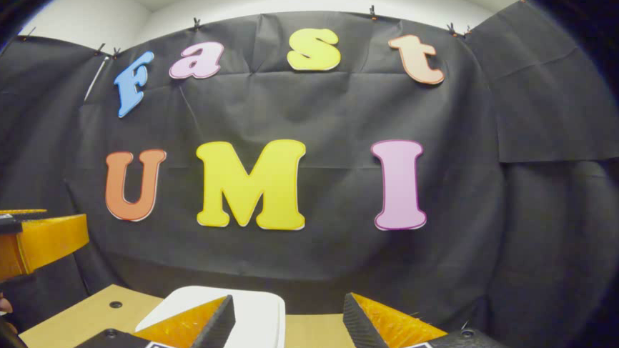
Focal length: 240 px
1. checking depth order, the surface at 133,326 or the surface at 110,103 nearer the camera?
The surface at 133,326
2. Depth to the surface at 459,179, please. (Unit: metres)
Around 0.640 meters
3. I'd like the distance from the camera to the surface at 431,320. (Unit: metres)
Around 0.585 meters
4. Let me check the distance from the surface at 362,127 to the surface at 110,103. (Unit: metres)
Around 1.070 meters
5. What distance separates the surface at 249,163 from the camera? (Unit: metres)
Around 0.693 meters
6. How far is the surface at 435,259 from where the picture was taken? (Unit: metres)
Around 0.624 meters
